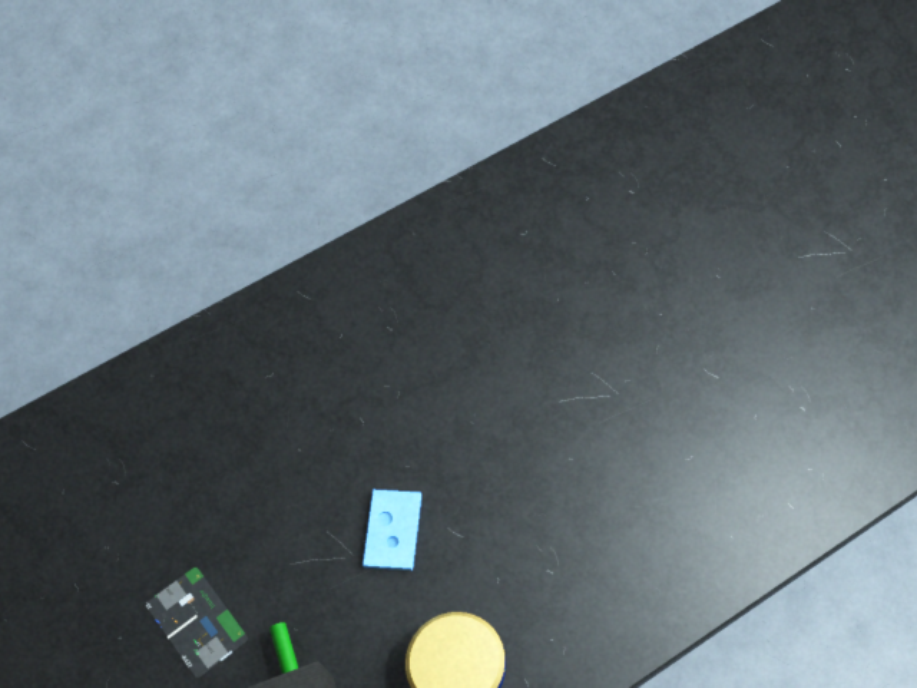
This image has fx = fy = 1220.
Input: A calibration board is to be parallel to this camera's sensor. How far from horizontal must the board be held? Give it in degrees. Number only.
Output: 25
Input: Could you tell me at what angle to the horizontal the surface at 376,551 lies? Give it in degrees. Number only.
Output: 0
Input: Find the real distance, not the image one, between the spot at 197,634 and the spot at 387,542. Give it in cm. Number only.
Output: 18.4
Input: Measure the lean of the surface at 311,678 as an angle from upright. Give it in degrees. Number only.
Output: 90
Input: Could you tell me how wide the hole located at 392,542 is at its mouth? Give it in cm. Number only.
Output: 1.1
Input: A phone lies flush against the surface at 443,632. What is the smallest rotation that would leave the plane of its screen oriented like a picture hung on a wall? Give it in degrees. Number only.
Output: 90
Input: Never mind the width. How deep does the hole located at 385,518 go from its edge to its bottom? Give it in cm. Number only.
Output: 0.4
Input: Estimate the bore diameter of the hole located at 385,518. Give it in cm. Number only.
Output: 1.4
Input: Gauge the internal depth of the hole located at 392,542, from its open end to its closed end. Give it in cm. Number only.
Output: 0.5
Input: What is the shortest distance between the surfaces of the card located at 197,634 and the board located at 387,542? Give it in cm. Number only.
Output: 11.7
